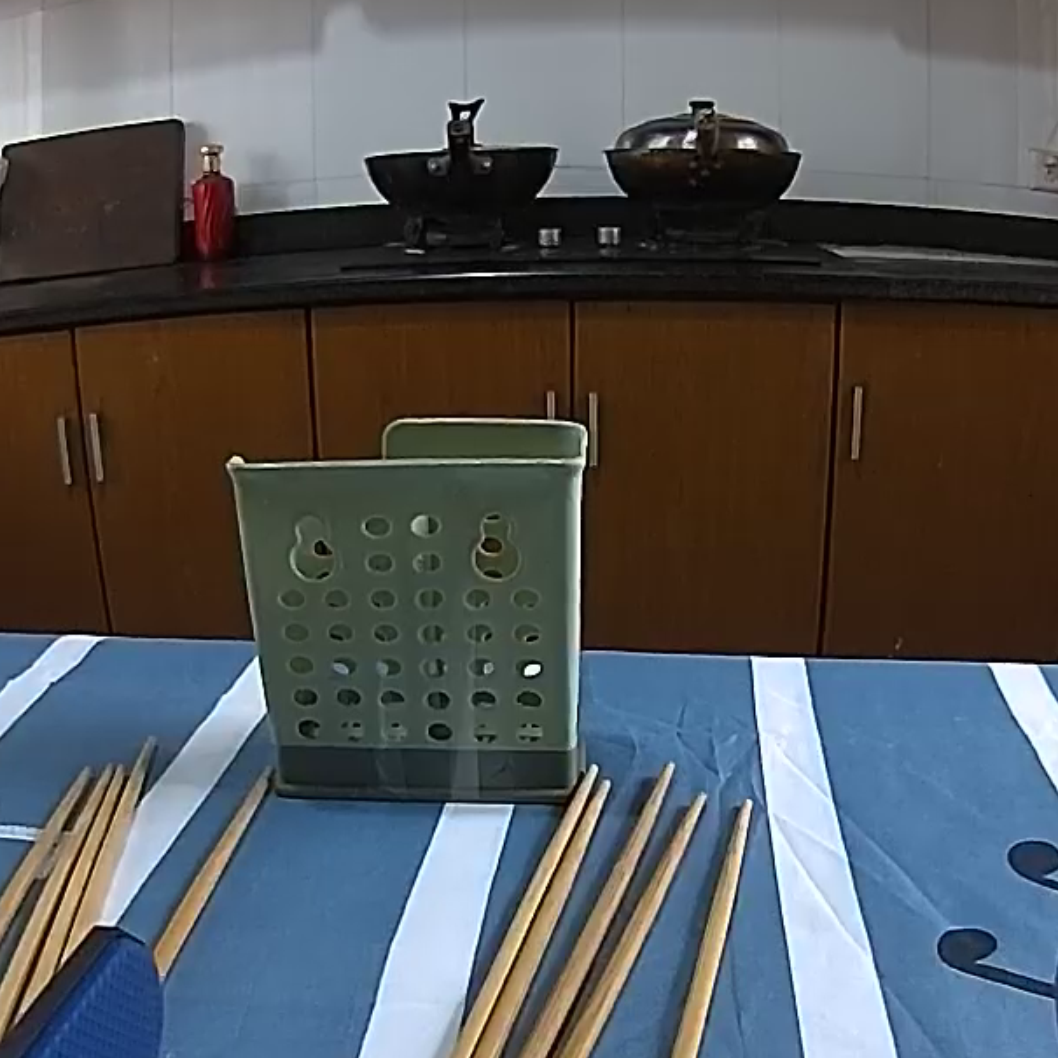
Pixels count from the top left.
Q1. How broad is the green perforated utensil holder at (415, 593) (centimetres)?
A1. 12.9

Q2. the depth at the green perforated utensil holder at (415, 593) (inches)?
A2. 16.0

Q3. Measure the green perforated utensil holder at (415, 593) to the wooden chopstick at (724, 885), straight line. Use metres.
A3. 0.158

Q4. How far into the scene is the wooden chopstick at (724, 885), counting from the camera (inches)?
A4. 15.0

